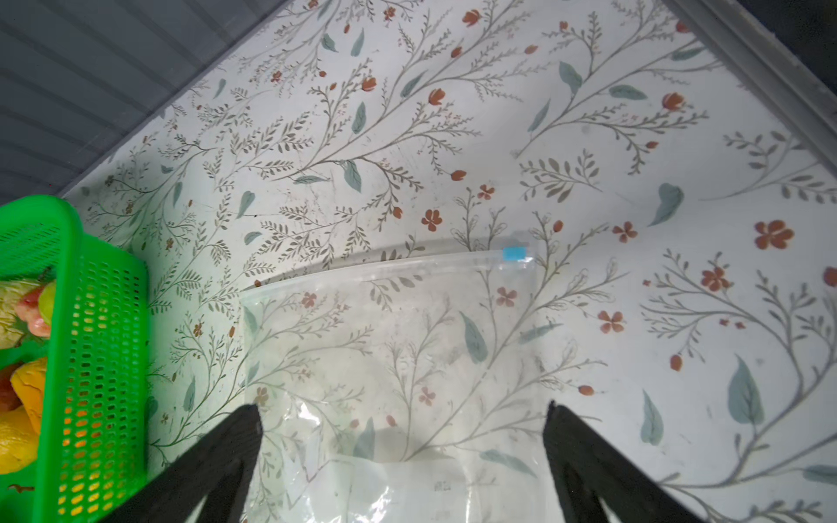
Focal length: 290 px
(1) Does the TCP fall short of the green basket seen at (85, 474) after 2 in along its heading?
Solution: yes
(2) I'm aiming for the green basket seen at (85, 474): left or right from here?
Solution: That's left.
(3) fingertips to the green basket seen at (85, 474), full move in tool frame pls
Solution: The gripper should go 10.3 in left, 7.0 in down and 3.2 in forward.
